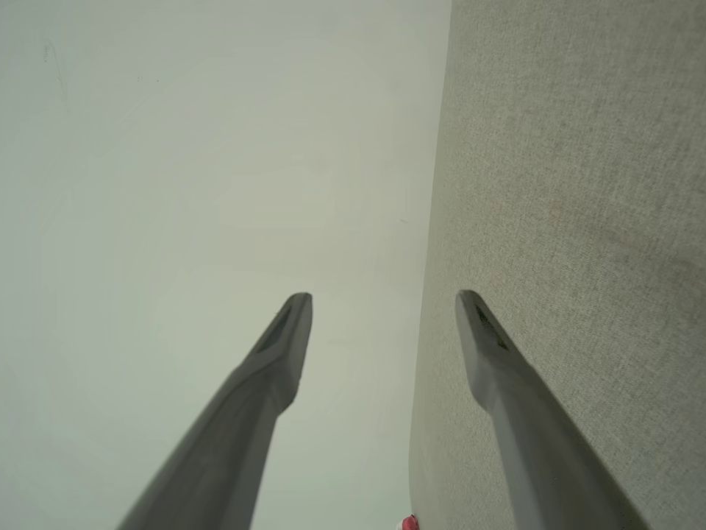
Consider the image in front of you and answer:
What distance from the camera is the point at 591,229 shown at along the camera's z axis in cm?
15.2

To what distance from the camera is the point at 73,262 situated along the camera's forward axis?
53.7 centimetres

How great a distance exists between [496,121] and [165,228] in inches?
18.02

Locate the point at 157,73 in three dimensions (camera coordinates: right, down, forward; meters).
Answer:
(-0.233, -0.230, 0.474)

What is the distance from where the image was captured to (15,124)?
485 millimetres

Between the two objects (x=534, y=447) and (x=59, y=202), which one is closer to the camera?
(x=534, y=447)

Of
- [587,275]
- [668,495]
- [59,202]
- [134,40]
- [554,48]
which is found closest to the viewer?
[668,495]

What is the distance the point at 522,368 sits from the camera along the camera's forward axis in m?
0.077

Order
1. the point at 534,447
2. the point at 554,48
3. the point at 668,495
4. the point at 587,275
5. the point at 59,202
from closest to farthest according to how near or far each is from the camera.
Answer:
1. the point at 534,447
2. the point at 668,495
3. the point at 587,275
4. the point at 554,48
5. the point at 59,202

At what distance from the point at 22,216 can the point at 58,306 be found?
0.130 meters

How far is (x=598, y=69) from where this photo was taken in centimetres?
14.7

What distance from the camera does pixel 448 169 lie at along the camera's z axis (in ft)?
1.163

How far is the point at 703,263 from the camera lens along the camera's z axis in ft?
0.341

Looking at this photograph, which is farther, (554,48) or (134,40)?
(134,40)

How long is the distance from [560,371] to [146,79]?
1.787ft

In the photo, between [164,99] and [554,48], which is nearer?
[554,48]

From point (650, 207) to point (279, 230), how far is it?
46.9cm

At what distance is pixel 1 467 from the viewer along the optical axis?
2.072 ft

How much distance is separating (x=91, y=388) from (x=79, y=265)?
204 millimetres

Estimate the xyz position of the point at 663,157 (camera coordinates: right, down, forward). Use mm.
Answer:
(111, -39, 117)

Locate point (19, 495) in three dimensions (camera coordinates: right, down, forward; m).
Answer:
(-0.611, 0.420, 0.662)

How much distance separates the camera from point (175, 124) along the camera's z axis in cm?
49.2
